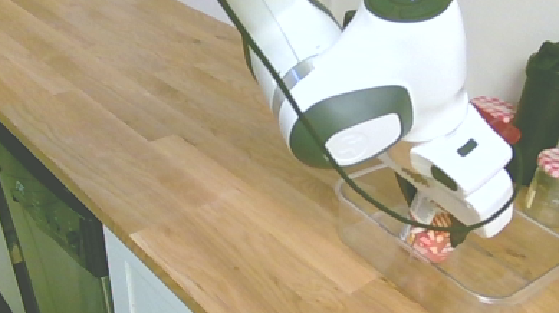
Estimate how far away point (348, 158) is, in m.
0.484
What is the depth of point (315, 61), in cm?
47.5
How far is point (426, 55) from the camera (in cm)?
44.5
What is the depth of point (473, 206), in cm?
53.9
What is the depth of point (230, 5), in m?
0.478
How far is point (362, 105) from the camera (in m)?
0.452
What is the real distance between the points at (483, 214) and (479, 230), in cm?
3.9
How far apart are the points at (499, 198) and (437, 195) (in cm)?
8.1
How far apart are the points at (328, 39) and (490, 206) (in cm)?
21.9
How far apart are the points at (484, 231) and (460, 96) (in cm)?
14.2
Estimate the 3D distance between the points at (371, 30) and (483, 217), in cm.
21.7
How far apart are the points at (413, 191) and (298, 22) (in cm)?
27.2
